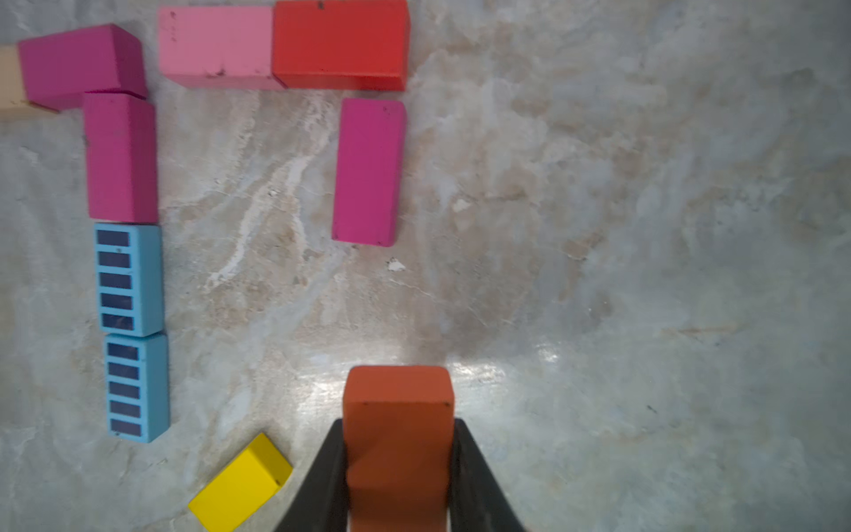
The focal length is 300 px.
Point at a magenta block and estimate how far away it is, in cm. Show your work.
Position in the image: (369, 170)
Edge pixels: (336, 169), (401, 174)
Span in the image = √((401 - 336)² + (174 - 169)²) = 65 px
Physical span ≈ 3.1 cm
Depth = focal length × physical span / span in the image = 300 × 3.1 / 65 = 14.3 cm
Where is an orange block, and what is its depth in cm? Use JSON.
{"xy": [399, 442], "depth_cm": 8.3}
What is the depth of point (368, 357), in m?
0.164
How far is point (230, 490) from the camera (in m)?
0.170
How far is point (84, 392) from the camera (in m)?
0.197
